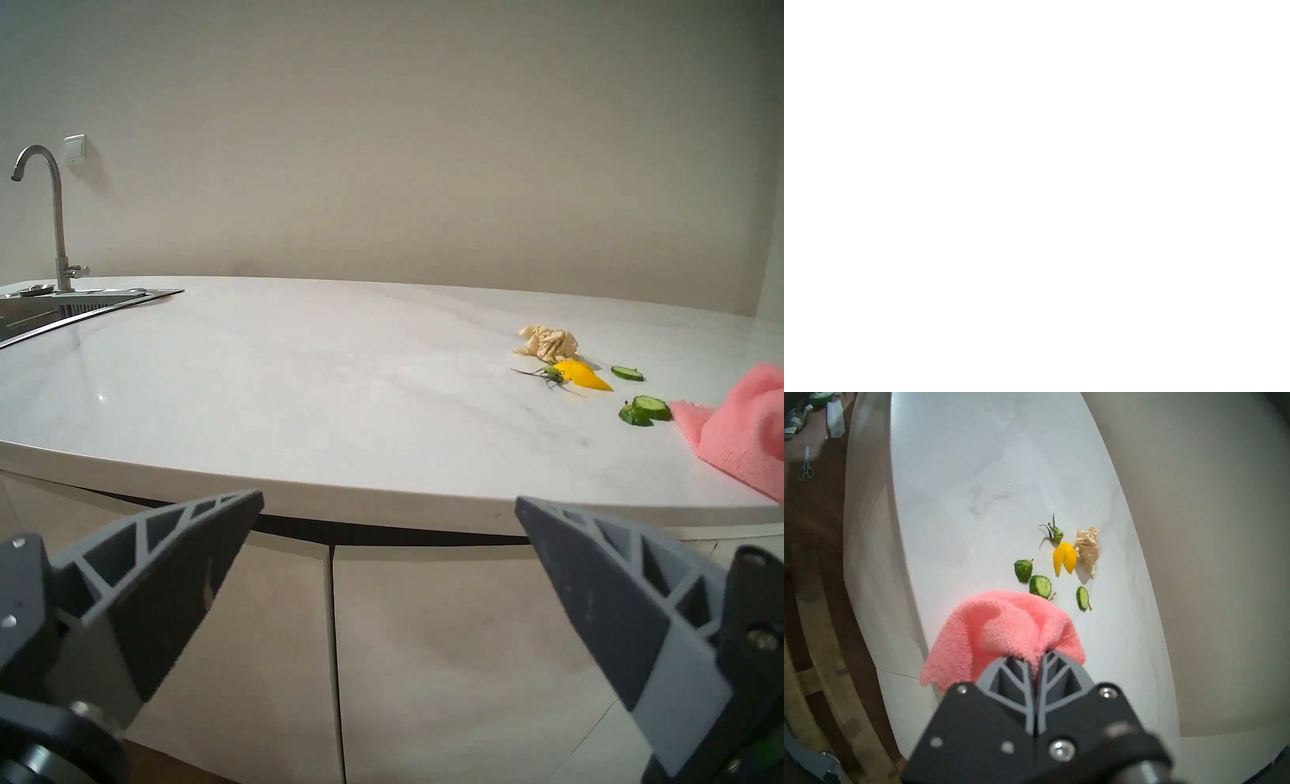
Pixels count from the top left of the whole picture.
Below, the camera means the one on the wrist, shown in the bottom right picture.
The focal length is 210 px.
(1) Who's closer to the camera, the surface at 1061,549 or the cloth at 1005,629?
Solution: The cloth at 1005,629
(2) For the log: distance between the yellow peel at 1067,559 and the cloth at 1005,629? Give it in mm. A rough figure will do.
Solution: Approx. 168 mm
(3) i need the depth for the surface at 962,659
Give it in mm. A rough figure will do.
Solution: Approx. 112 mm
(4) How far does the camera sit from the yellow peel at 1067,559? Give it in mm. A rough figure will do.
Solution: Approx. 255 mm
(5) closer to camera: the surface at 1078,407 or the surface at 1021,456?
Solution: The surface at 1021,456
